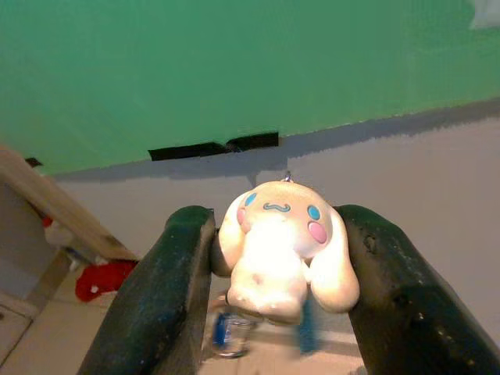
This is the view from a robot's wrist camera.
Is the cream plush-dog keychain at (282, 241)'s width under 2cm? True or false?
False.
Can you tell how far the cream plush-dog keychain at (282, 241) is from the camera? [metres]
Roughly 0.077m.
